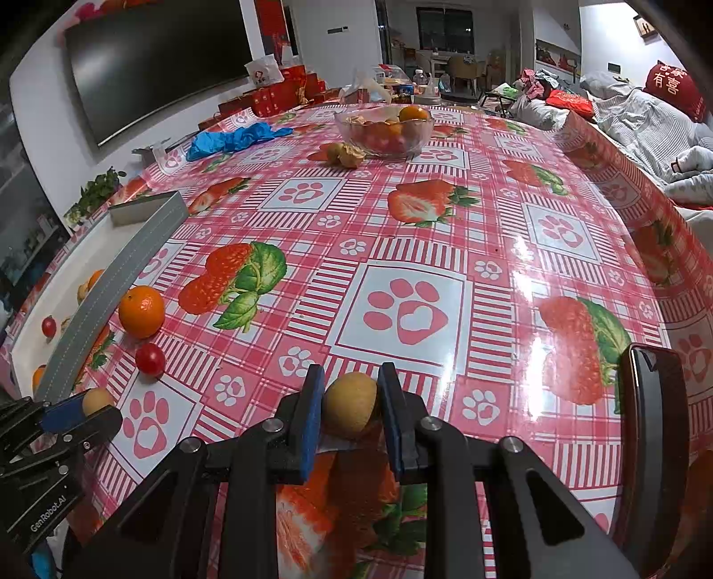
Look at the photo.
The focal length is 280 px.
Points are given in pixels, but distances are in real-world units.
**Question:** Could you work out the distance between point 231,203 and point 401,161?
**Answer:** ~7.9 inches

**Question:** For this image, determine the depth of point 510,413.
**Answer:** About 4.3 inches from the camera.

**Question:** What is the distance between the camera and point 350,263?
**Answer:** That's 7.3 inches.

